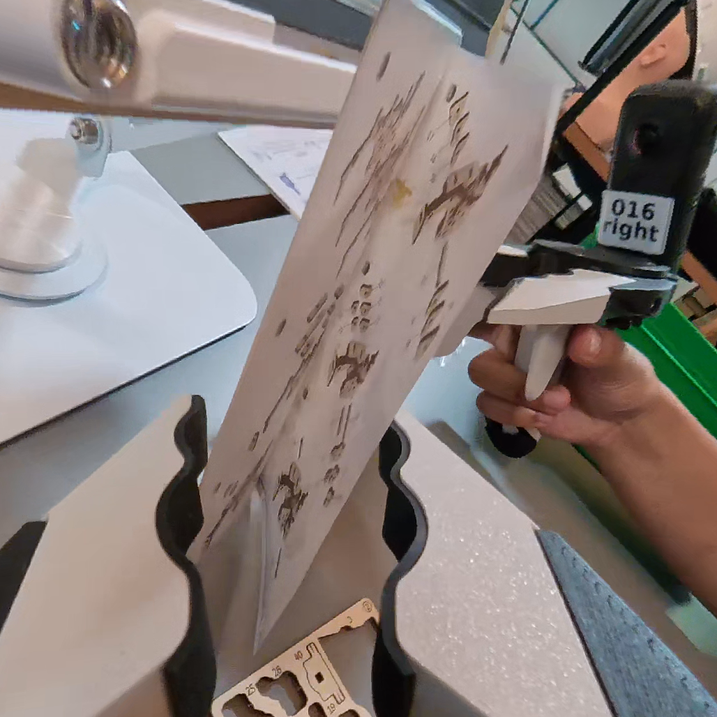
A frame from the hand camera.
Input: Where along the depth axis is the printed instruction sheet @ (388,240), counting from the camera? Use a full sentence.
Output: From the lens, the printed instruction sheet @ (388,240) is about 10.8 cm away.
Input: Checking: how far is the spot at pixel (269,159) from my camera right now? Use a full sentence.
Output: The z-distance from the camera to the spot at pixel (269,159) is 46.3 cm.
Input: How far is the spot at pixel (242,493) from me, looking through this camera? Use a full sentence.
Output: The distance between the lens and the spot at pixel (242,493) is 14.1 cm.
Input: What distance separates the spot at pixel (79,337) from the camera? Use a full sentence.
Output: The camera sees the spot at pixel (79,337) at a depth of 21.9 cm.
